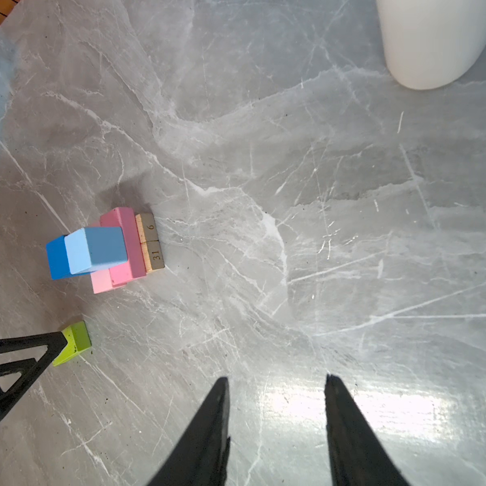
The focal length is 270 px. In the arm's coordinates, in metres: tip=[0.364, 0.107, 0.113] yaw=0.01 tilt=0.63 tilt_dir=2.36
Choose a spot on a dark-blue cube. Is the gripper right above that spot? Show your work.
Dark-blue cube: at (57, 260)
Going straight down, the gripper lands at: (343, 310)
Gap right in the picture ≈ -0.222 m
Gap up in the picture ≈ 0.027 m
Picture right, in the arm's axes = (cos(yaw), sin(yaw)) = (cos(0.01), sin(0.01)) = (1.000, 0.010)
Picture up, in the arm's axes = (-sin(yaw), cos(yaw)) = (-0.010, 1.000)
Move = gap right × picture right + gap up × picture up = -0.222 × (1.000, 0.010) + 0.027 × (-0.010, 1.000) = (-0.222, 0.025) m
Target = tip + move = (0.364, 0.107) + (-0.222, 0.025) = (0.142, 0.132) m
Length of the move = √((-0.222)² + 0.025²) = 0.223 m
Lined up (within 0.02 m)? 0.223 ≥ 0.02, so no
